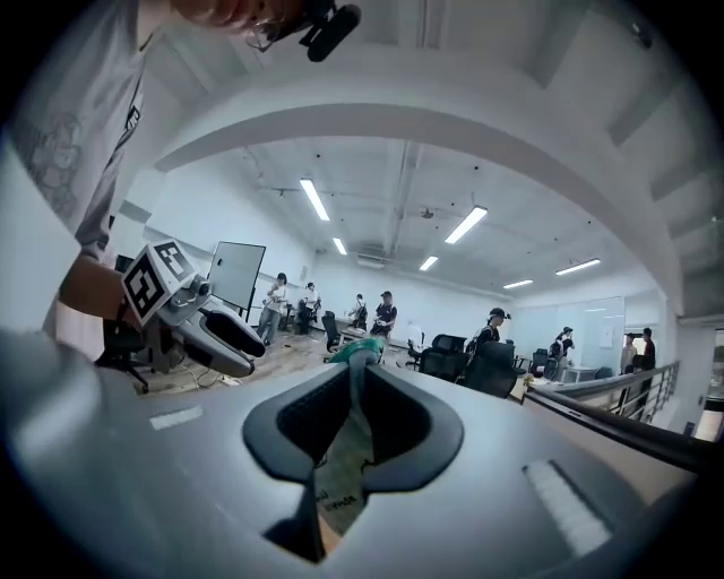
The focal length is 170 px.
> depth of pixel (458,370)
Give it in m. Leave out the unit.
1.40
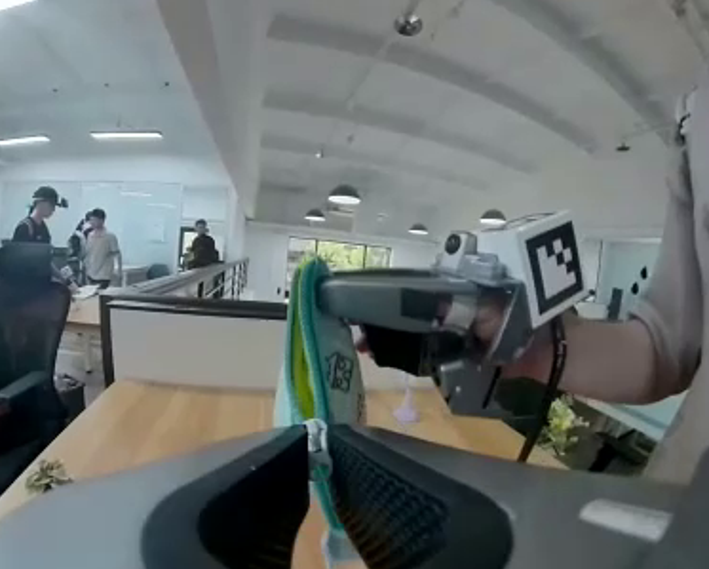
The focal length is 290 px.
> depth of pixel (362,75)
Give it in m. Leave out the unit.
3.55
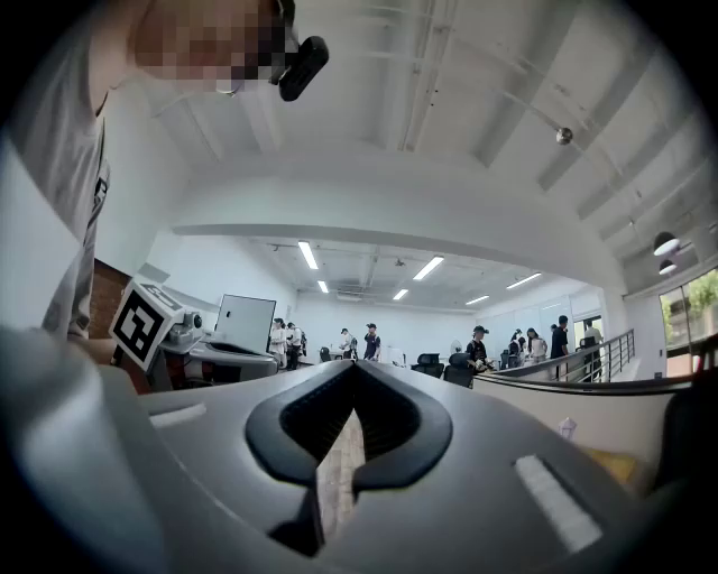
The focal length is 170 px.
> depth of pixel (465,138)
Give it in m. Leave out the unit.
1.64
